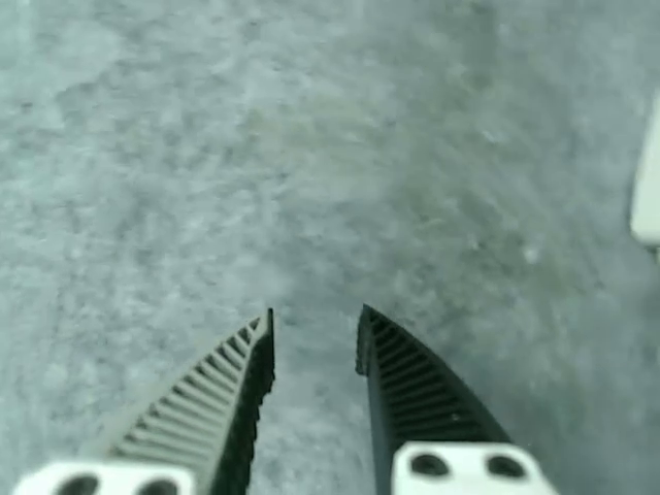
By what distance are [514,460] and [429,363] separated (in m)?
0.03

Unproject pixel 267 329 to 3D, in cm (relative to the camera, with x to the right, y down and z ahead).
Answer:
(-1.3, 2.1, 11.3)

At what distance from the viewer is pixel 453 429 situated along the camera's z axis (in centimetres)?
8.1

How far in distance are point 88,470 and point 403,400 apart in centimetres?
5.4

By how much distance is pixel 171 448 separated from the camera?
0.08 m

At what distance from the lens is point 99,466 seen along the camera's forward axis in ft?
0.24

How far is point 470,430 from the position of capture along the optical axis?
0.08 meters

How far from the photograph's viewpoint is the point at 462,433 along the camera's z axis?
0.08m

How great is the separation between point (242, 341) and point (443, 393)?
0.05 meters

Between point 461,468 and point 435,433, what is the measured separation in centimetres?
1.1

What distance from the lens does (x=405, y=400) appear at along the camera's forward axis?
3.49 inches

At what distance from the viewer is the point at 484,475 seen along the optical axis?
69mm

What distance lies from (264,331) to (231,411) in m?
0.03

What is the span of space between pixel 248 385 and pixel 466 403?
0.04 meters

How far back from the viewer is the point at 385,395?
0.09 m

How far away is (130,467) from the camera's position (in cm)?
7.2

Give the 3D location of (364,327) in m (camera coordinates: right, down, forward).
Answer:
(0.011, 0.021, 0.116)

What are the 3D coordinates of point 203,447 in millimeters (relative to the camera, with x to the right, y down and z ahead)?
(-20, 35, 80)
